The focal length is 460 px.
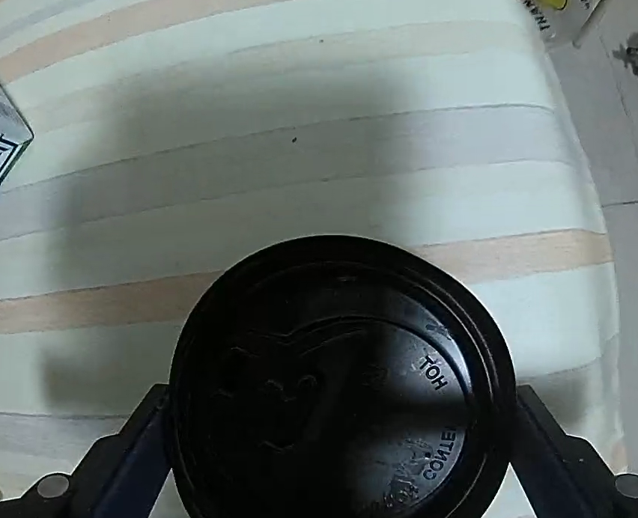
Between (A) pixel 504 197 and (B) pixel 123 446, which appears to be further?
(A) pixel 504 197

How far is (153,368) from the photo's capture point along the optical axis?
0.128m

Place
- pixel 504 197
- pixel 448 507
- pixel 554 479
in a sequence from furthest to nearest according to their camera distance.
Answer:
pixel 504 197 > pixel 448 507 > pixel 554 479

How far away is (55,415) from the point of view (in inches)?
5.05

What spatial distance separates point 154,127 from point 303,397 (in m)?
0.091

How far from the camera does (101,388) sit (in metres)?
0.128

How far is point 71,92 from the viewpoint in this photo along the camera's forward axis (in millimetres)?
135

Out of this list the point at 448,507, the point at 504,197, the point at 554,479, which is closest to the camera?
the point at 554,479

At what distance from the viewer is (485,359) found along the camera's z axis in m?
0.104

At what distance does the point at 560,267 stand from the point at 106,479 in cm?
12.6

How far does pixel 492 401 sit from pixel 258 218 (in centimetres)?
7.9

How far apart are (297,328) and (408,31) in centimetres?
9.3

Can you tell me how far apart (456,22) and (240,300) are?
10.5 cm

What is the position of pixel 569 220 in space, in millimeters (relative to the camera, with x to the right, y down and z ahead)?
(74, -12, 122)

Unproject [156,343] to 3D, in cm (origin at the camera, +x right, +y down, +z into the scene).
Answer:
(-4.8, 2.4, 12.8)

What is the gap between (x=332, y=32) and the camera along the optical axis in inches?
5.05

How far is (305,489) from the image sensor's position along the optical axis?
101 millimetres

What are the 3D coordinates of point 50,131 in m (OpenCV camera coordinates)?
(-0.092, -0.044, 0.134)

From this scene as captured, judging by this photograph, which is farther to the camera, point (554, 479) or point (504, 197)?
point (504, 197)

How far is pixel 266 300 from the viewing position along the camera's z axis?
0.364 feet

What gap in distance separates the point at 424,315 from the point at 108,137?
0.356ft

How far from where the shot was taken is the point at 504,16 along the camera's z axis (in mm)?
126

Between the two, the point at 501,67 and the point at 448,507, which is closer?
the point at 448,507
